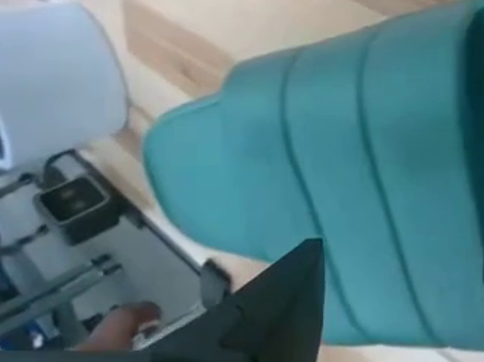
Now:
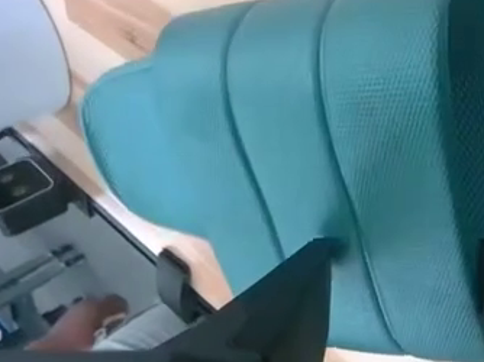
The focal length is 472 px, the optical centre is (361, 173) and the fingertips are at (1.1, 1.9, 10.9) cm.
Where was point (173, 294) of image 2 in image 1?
[214, 301]
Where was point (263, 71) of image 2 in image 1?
[315, 106]
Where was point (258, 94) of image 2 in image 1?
[312, 125]
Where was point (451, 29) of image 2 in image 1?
[469, 63]
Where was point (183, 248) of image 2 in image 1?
[226, 259]
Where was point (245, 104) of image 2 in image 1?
[301, 134]
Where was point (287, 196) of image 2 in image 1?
[336, 212]
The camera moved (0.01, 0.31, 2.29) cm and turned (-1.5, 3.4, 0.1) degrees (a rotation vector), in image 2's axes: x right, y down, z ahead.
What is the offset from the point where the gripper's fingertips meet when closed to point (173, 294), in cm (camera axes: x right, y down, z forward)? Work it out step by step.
Match in image 1: (214, 301)
Lens distortion: small, but the shift is too small to rely on once the turn is undone
Depth by eye ≈ 31.1 cm
Right of the camera ≈ -12.5 cm
Down from the camera ≈ 8.1 cm
From the fingertips = (right, down, depth) - fingertips = (-12.5, 8.1, 31.1) - (1.1, 1.9, 10.9) = (-13.6, 6.2, 20.2) cm
Would closing now pinch that exact spot? no
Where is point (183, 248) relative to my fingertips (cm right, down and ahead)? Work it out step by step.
Match in image 1: (226, 259)
Lens distortion: small, but the shift is too small to rely on once the turn is undone
Depth by eye ≈ 29.5 cm
Right of the camera = (x - centre x) × depth / focal length = (183 - 361) × 29.5 / 472 = -11.1 cm
Down from the camera = (y - centre y) × depth / focal length = (248 - 173) × 29.5 / 472 = 4.7 cm
From the fingertips = (right, down, depth) - fingertips = (-11.1, 4.7, 29.5) - (1.1, 1.9, 10.9) = (-12.2, 2.8, 18.6) cm
Would closing now pinch that exact spot? no
